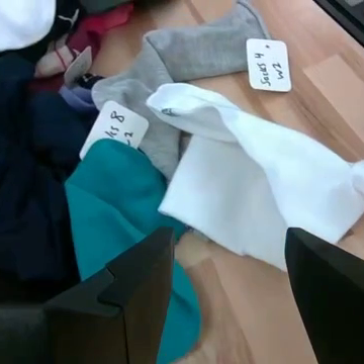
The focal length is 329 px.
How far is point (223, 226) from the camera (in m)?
0.209
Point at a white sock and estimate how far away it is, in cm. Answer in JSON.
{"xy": [270, 182], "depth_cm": 18.0}
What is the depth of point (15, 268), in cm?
19.1
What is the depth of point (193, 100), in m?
0.209
